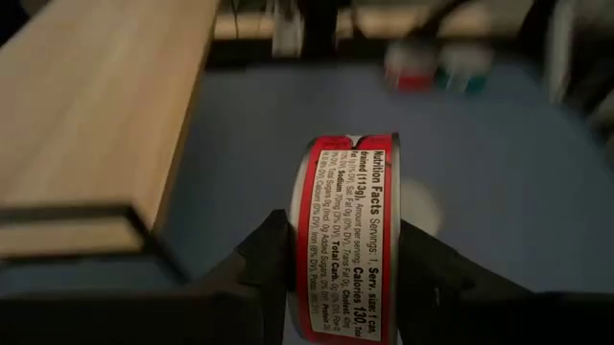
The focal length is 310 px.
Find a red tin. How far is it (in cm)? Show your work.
Location: (347, 239)
Edges: (295, 239), (398, 239)
Size in pixels = 398 - 295 = 103 px
True size ~ 2.9 cm
Depth = focal length * true size / size in pixels = 310 * 2.9 / 103 = 8.7 cm
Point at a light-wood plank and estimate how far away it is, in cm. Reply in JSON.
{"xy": [96, 114], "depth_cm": 24.4}
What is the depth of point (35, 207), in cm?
18.4
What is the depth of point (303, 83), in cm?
51.9
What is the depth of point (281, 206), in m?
0.366
